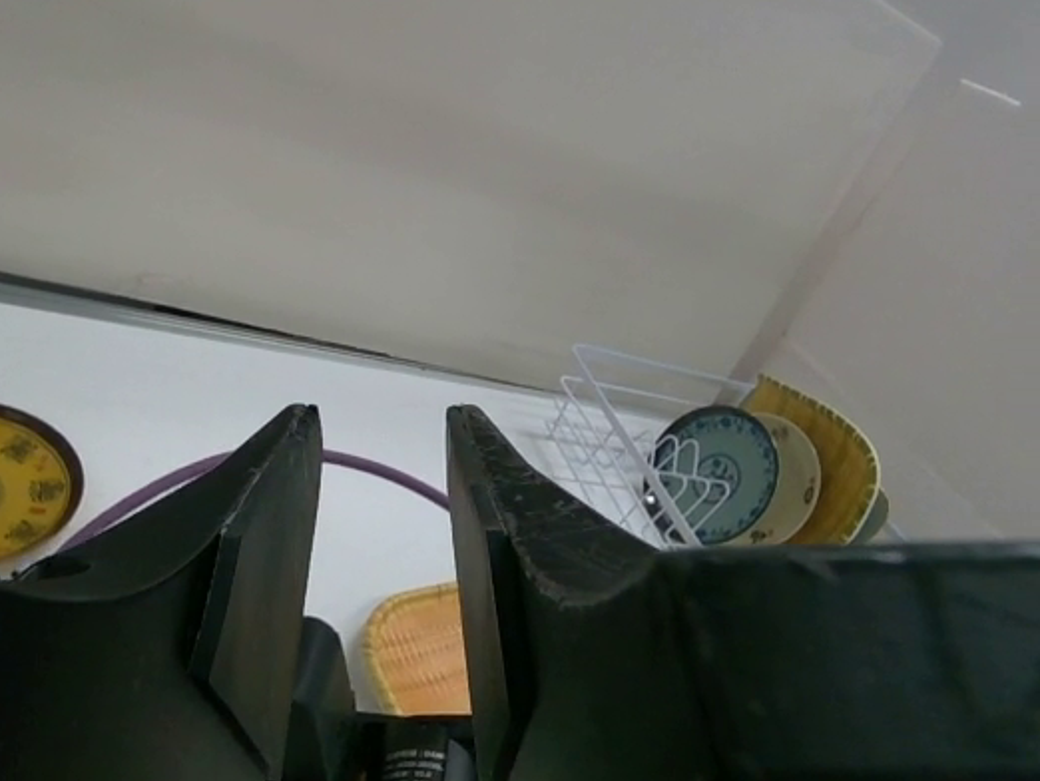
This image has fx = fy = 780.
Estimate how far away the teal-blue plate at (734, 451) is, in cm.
81.7
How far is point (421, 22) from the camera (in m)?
0.703
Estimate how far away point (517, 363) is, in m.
0.972
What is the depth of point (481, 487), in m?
0.100
